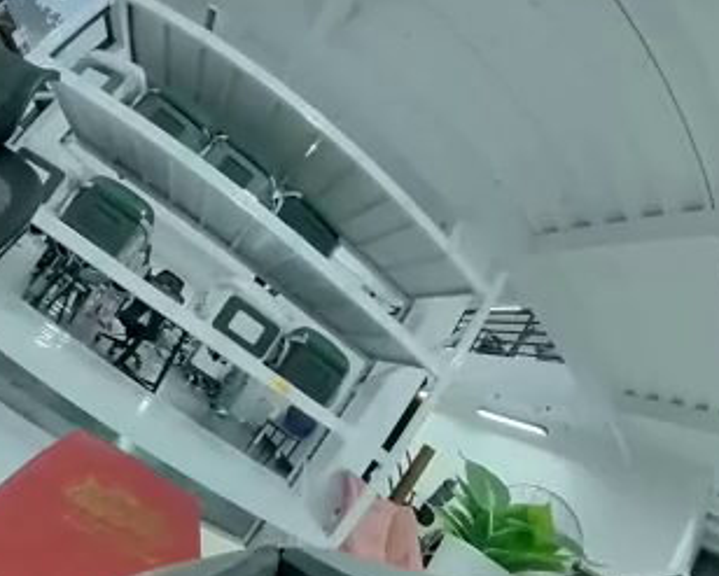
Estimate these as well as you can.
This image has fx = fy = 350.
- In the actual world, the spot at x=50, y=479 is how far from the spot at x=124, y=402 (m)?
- My estimate is 1.064 m.
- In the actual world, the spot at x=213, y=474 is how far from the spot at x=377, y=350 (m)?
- My estimate is 0.952 m.
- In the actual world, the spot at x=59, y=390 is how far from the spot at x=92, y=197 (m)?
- My estimate is 0.655 m.
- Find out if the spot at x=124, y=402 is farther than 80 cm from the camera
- Yes.
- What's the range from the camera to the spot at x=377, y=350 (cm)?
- It's roughly 168.9 cm from the lens.
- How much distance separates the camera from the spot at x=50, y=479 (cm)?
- About 17.1 cm.
